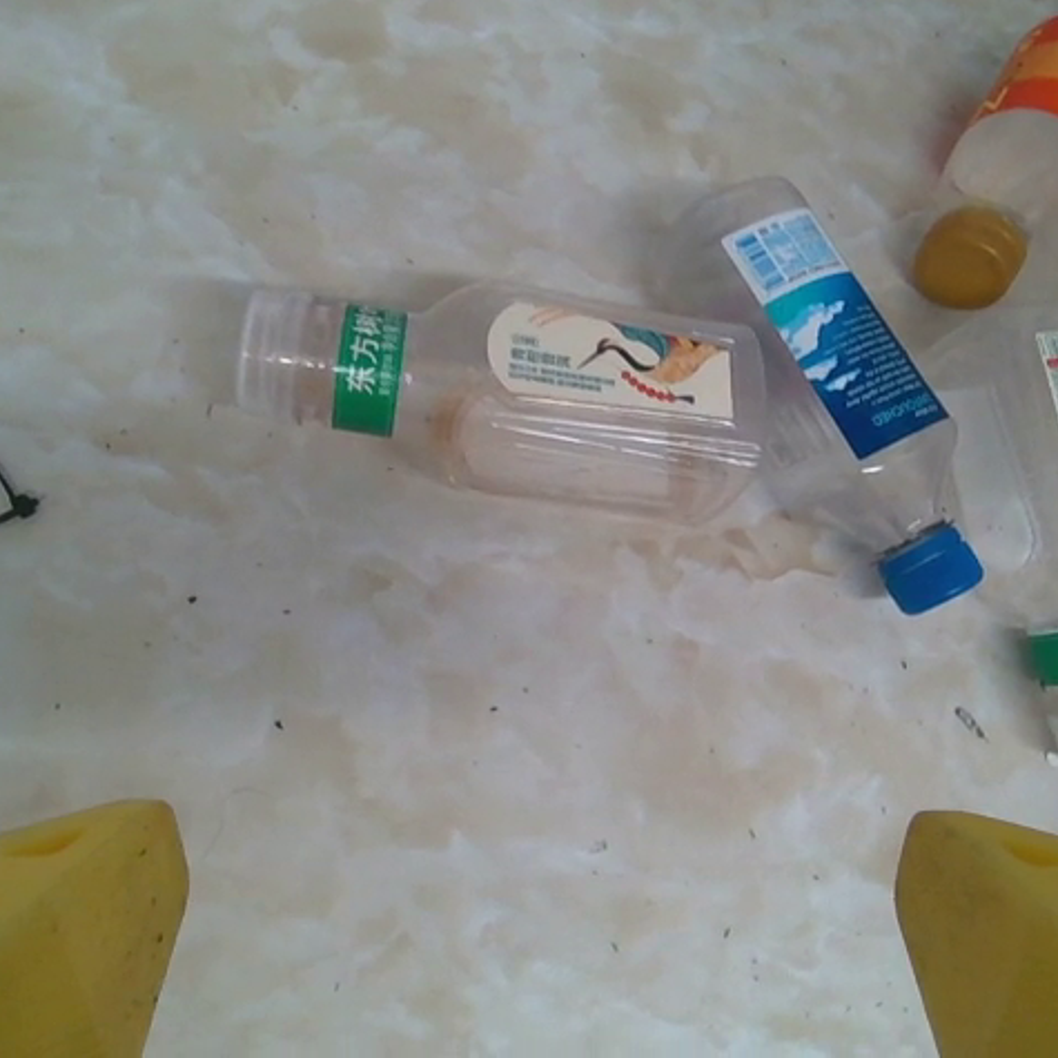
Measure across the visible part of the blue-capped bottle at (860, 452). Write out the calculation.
Actual span: about 16.3 cm
Endpoints: (694, 205), (956, 595)
Span in pixels = sqrt((956 - 694)^2 + (595 - 205)^2) = 470 px
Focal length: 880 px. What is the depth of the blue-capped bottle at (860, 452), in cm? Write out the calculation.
Distance = focal length * actual span / span in pixels = 880 * 16.3 / 470 = 30.5 cm
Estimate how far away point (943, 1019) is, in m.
0.086
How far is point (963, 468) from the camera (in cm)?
32.1
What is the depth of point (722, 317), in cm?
31.3
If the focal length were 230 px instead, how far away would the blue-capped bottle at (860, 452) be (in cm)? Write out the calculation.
Distance = focal length * actual span / span in pixels = 230 * 16.3 / 470 = 8.0 cm
